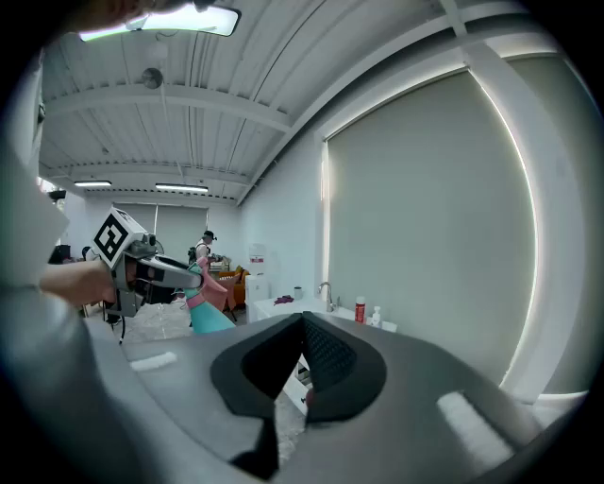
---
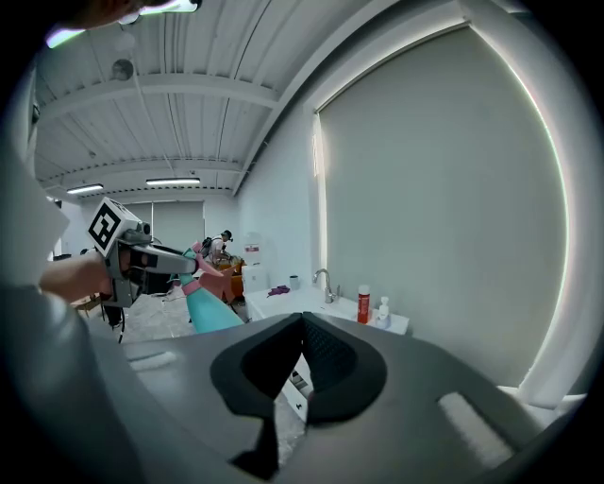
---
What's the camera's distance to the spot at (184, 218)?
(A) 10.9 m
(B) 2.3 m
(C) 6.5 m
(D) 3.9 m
D
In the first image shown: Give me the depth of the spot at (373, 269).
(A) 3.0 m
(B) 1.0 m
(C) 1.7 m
B
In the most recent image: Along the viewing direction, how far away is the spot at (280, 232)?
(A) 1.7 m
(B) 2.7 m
A
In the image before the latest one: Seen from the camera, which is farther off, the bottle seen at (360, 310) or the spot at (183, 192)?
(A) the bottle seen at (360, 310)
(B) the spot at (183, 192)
B
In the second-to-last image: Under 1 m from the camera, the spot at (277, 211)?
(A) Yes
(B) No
B
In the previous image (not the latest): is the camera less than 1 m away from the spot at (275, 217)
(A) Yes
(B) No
B
